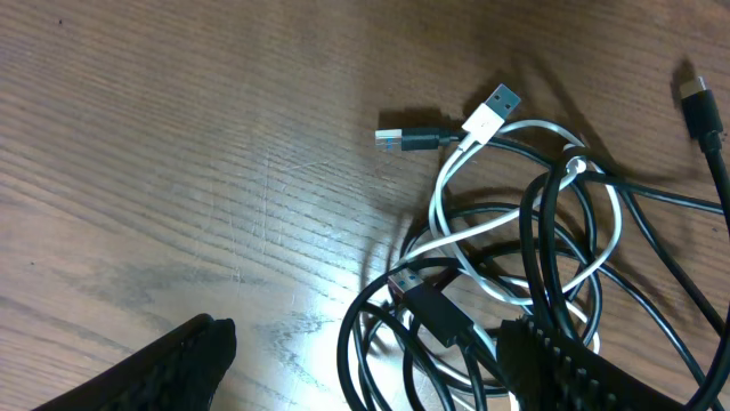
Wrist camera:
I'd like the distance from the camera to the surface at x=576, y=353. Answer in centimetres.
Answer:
Somewhere near 7.2 cm.
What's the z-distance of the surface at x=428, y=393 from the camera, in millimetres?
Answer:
222 mm from the camera.
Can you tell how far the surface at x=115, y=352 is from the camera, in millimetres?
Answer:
The depth is 229 mm.
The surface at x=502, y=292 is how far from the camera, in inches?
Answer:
It's roughly 7.6 in from the lens.
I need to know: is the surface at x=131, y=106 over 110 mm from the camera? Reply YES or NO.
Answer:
YES
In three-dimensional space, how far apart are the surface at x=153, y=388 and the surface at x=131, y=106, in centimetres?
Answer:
Straight line: 16.7 cm.
